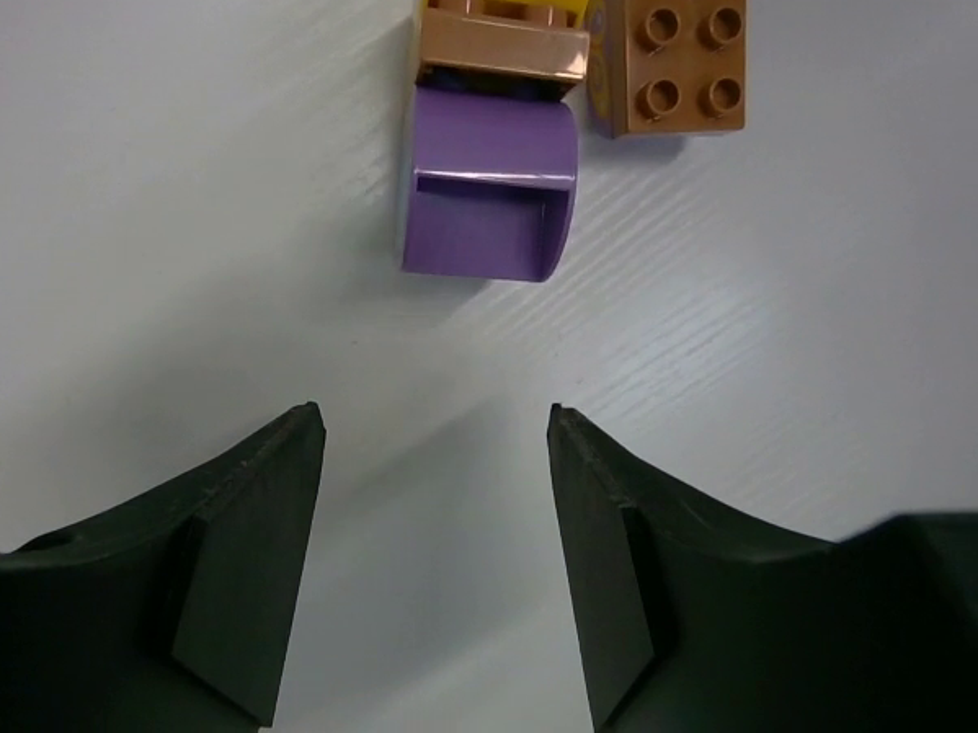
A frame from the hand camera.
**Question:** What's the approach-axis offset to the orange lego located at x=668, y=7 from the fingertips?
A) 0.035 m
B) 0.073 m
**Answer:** B) 0.073 m

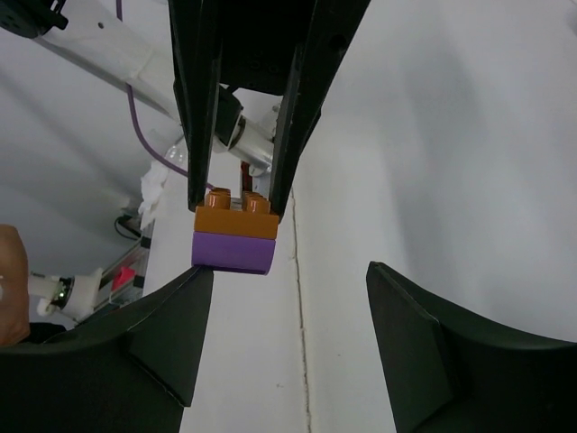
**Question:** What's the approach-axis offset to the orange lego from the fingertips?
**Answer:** 0.007 m

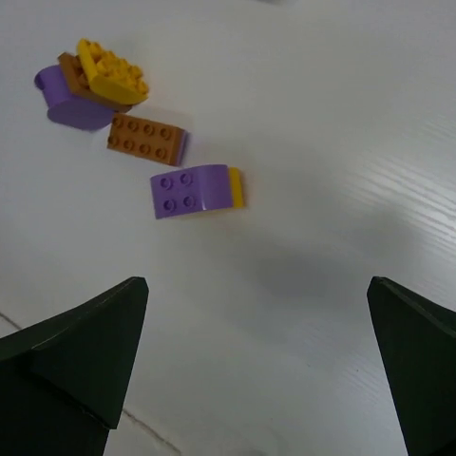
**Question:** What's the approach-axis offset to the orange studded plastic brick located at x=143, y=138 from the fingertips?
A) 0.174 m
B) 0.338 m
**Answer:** A) 0.174 m

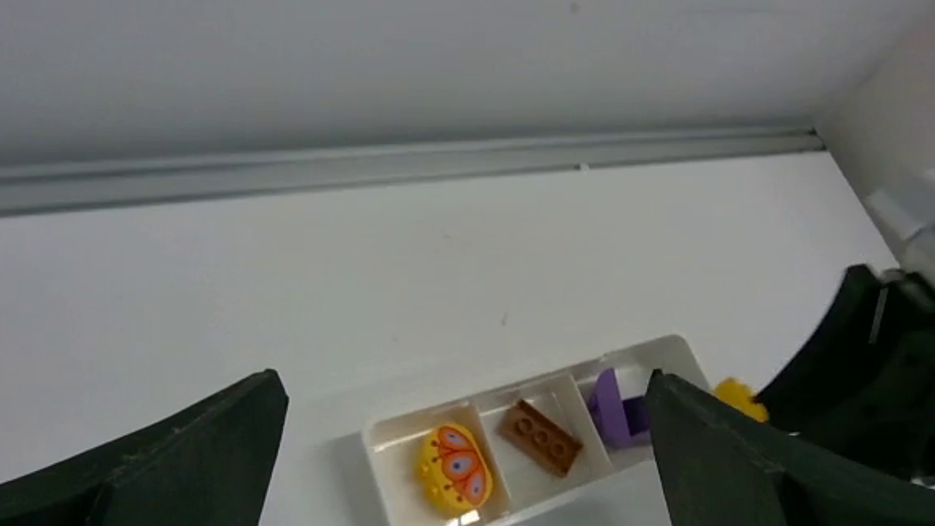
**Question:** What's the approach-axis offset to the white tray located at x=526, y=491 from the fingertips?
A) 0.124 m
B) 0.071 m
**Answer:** A) 0.124 m

